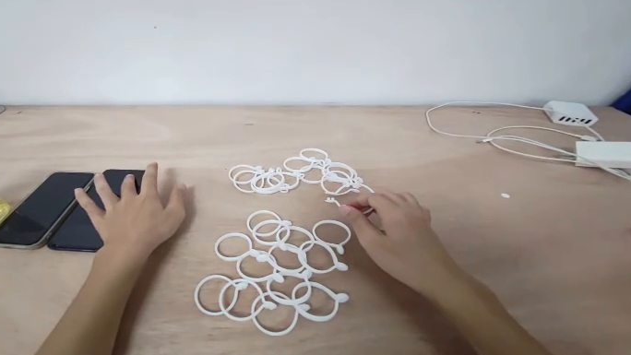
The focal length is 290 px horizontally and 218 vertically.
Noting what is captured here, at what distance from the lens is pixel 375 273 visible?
0.346 meters

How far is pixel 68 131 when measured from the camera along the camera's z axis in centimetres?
45.6

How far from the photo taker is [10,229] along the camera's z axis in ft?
1.074

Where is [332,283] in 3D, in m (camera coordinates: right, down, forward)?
(0.011, 0.141, 0.330)

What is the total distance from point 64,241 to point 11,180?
19.1 centimetres

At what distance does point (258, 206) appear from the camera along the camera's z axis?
0.385 meters

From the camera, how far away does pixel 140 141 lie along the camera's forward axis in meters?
0.457

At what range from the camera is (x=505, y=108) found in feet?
2.220

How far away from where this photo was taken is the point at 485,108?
67.1 centimetres

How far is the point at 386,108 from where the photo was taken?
2.057 feet

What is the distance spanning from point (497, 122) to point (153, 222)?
0.642 metres

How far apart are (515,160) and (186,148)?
20.85 inches

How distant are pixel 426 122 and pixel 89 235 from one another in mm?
615

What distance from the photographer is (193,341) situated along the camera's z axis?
26.7cm

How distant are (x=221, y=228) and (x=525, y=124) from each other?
61.0 cm

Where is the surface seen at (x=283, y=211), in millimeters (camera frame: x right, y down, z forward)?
(-45, 58, 386)

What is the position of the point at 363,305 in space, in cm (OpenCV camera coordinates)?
(3.9, 15.9, 32.3)
